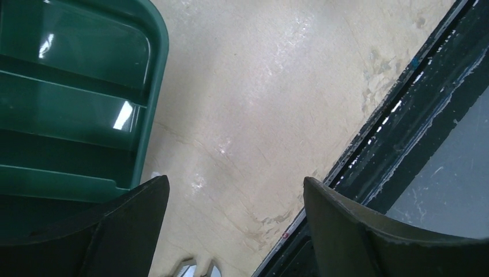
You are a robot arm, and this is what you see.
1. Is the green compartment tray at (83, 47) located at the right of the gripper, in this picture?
No.
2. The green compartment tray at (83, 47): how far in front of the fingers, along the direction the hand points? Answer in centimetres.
11.2
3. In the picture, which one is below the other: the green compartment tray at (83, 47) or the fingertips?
The fingertips.
